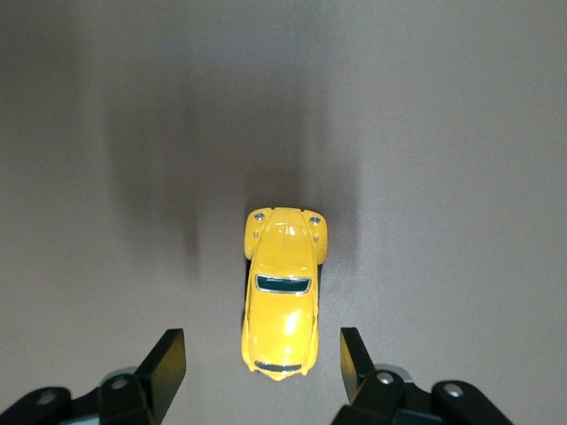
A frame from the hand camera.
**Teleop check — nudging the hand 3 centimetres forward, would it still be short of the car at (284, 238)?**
No.

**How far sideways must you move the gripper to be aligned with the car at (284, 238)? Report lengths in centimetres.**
1.1 centimetres to the right.

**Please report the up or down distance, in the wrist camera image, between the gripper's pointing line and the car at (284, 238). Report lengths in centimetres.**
4.6 centimetres up.

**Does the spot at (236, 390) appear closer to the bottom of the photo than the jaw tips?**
Yes.

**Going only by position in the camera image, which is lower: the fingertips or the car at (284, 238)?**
The fingertips.

